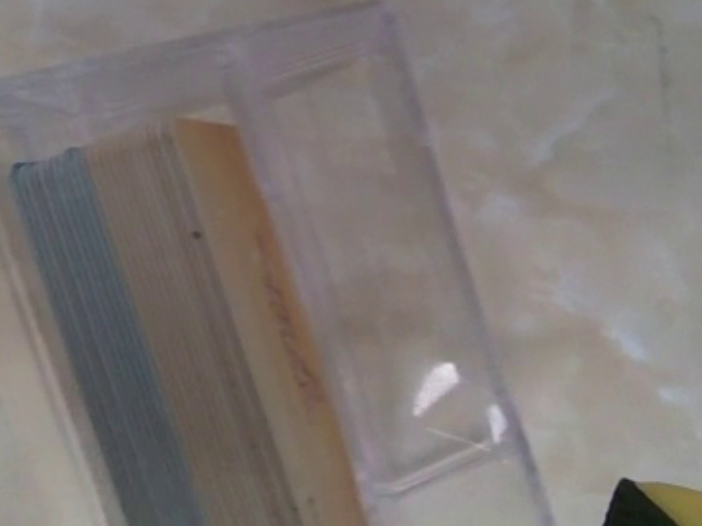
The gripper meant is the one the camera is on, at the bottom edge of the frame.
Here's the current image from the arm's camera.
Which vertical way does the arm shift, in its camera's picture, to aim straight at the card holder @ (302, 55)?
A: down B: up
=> B
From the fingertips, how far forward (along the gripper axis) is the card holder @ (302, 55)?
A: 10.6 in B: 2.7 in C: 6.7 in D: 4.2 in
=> D
